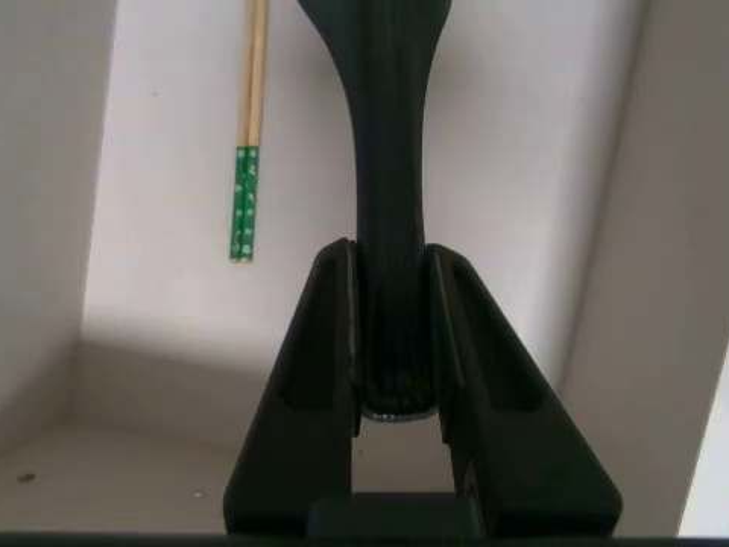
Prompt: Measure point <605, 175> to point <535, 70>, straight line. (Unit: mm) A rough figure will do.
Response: 82 mm.

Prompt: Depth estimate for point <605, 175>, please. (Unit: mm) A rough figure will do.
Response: 327 mm.

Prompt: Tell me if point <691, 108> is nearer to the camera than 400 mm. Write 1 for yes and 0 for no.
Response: 1

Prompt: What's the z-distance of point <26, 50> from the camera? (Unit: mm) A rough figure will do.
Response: 249 mm.

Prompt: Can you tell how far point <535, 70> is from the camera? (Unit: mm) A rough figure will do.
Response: 320 mm.

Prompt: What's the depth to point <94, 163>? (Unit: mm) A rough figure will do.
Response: 320 mm.

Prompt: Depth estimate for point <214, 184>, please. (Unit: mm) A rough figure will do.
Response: 335 mm.

